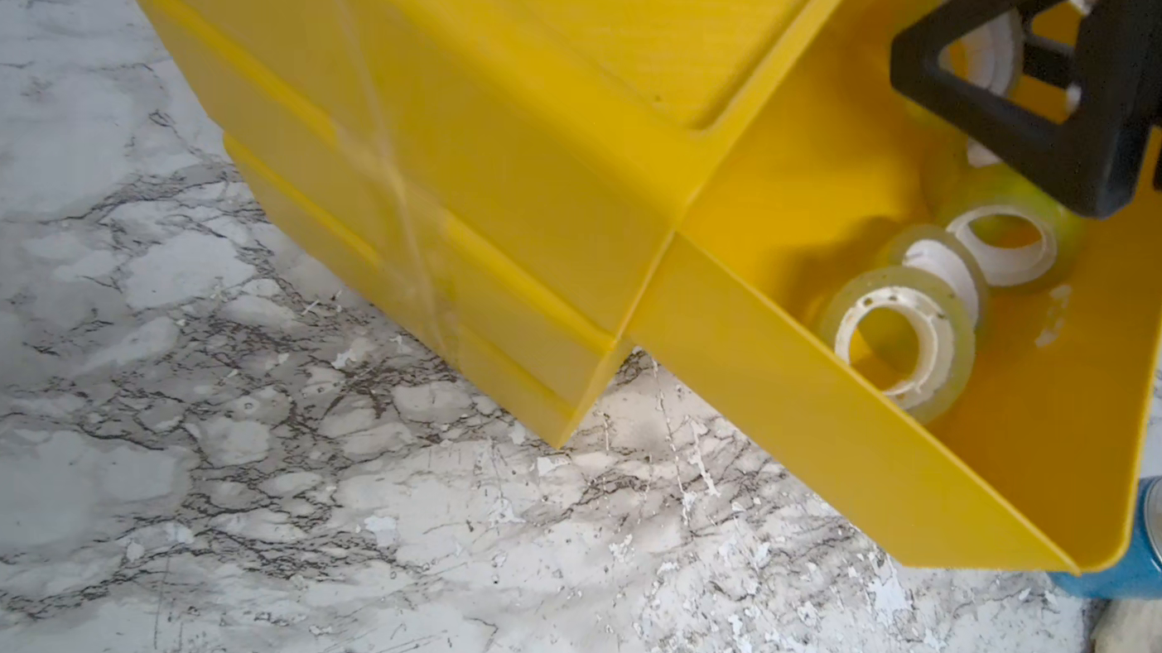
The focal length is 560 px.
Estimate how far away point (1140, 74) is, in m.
0.12
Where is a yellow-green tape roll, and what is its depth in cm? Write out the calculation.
Location: (924, 248)
Endpoints: (894, 237), (987, 294)
Apparent span = √((987 - 894)² + (294 - 237)²) = 109 px
Physical span ≈ 4.0 cm
Depth = focal length · physical span / apparent span = 560 · 4.0 / 109 = 20.6 cm
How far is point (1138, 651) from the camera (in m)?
0.35
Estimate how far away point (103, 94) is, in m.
0.32
